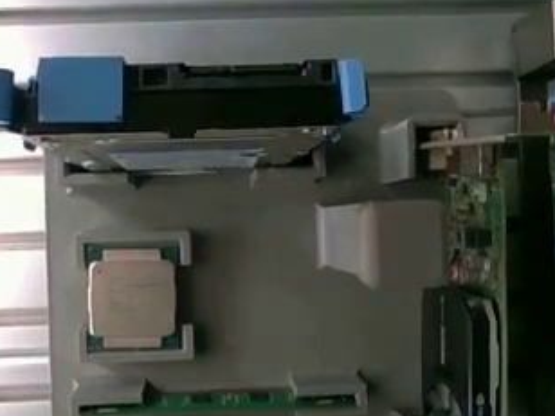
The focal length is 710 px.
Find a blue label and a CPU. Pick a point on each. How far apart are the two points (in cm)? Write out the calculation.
Blue label: at (81, 90), depth ≈ 21.9 cm
CPU: at (137, 296), depth ≈ 35.4 cm
Offset across the image ≈ 8.2 cm
Depth offset = 35.4 − 21.9 = 13.5 cm
Total distance = √(offset across the image² + depth offset²) = √(8.2² + 13.5²) = 15.8 cm
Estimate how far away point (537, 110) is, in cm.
25.7
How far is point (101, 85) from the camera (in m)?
0.219
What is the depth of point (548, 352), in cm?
36.7
